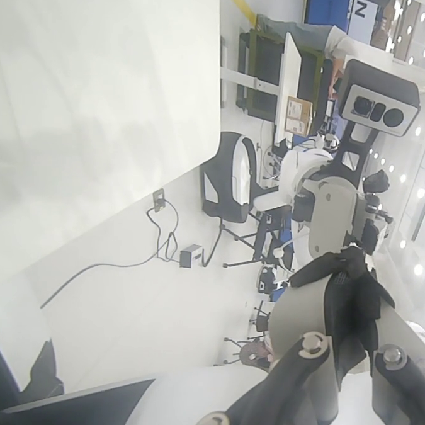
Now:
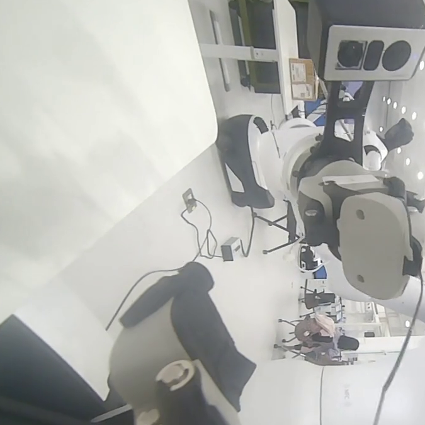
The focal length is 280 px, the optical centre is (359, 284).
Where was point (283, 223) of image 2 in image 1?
[250, 240]
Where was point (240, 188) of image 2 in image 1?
[214, 198]
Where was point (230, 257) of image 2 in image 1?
[187, 264]
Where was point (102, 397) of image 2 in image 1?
[20, 387]
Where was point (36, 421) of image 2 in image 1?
out of view
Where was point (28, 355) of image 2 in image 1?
out of view
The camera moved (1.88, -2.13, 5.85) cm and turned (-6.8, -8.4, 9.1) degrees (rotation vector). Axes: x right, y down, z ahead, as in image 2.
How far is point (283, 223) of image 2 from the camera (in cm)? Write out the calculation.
Match in image 1: (250, 240)
Lens distortion: small
Without the rotation = (250, 240) rotated by (6.8, 8.4, -9.1) degrees = (285, 223)
Parallax in x = 285 - 283 = 2 px, too small to triangulate
Estimated depth: about 365.1 cm
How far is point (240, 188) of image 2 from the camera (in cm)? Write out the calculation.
Match in image 1: (214, 198)
Lens distortion: small
Without the rotation = (214, 198) rotated by (6.8, 8.4, -9.1) degrees = (245, 188)
Parallax in x = 245 - 240 = 5 px, too small to triangulate
Estimated depth: about 233.7 cm
